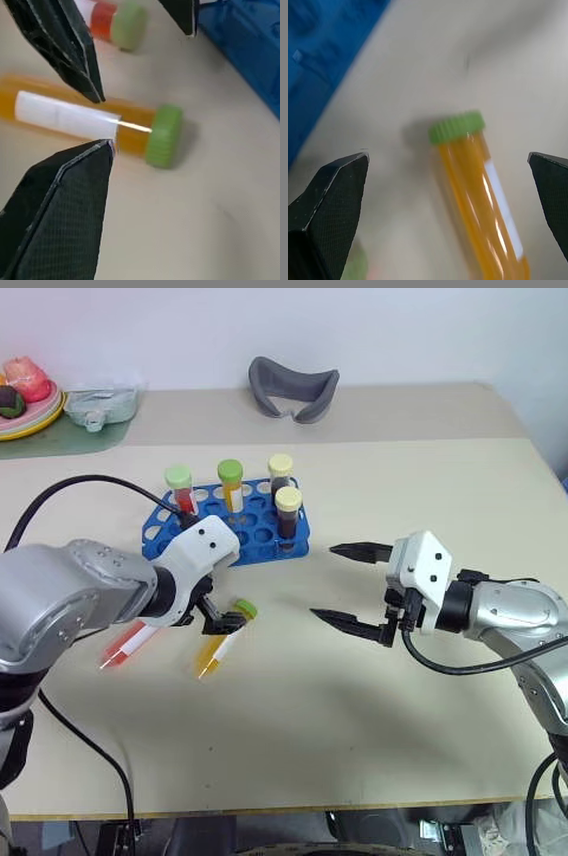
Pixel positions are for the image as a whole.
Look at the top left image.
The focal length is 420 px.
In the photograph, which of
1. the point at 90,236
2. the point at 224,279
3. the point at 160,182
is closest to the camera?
the point at 90,236

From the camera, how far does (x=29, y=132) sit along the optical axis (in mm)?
246

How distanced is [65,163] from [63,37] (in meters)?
0.106

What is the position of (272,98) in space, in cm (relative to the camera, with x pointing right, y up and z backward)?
(8.6, 2.7, -26.5)

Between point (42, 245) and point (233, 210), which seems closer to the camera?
point (42, 245)

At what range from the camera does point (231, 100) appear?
10.76 inches

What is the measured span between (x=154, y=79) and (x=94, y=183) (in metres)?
0.198

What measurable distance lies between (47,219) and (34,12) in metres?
0.122

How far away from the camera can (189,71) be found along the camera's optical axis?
0.950 ft

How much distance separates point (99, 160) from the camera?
0.095 metres

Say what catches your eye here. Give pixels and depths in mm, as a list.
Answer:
- yellow tube (82,117): 225 mm

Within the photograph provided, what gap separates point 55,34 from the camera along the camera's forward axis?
0.174m

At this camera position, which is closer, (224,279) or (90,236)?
(90,236)

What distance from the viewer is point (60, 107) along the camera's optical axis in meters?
0.227

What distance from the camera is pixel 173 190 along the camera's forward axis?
0.221 m

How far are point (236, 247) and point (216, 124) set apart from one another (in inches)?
3.30

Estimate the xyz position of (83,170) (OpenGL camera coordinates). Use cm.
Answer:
(-1.0, -0.6, -8.5)

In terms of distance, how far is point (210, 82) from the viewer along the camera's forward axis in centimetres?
28.4
